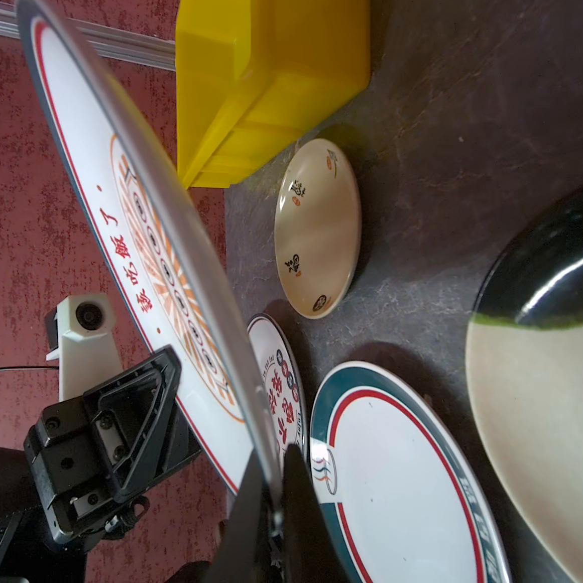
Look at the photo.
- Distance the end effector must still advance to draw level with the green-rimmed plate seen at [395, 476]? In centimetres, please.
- About 8.6 cm, forward only.
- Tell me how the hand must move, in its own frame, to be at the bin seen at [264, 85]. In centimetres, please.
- Using the gripper's own axes, the move from the fingertips to the bin seen at [264, 85] is 0.1 cm to the left, 9.1 cm up and 19.8 cm forward.
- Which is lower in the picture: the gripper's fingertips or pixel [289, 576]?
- Pixel [289, 576] is lower in the picture.
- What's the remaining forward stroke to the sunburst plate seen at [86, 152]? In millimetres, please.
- 91 mm from the fingertips.
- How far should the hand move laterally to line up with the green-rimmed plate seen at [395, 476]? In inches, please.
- It's 3.4 in to the right.
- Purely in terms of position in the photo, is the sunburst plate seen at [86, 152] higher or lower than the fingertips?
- In the photo, the sunburst plate seen at [86, 152] appears higher than the fingertips.
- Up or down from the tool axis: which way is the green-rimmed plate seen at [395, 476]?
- Move down.
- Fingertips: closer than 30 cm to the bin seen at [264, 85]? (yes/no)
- yes
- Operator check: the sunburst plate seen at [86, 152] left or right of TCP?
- Left, that's it.
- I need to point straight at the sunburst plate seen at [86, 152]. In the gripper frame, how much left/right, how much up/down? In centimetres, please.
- The gripper should go 7.7 cm to the left and 6.5 cm up.
